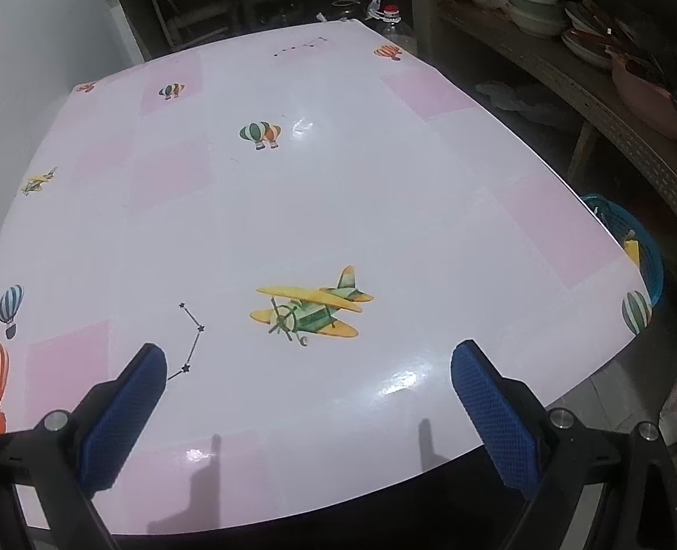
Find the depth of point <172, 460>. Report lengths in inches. Its depth is about 6 inches.
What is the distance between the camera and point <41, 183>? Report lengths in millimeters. Roughly 340 millimeters.
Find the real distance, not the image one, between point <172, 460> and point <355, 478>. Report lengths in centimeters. 10 centimeters
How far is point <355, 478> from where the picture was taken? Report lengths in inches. About 6 inches from the camera.
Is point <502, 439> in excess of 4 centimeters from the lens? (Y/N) Y
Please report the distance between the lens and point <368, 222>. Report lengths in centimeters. It's roughly 24 centimeters from the lens.
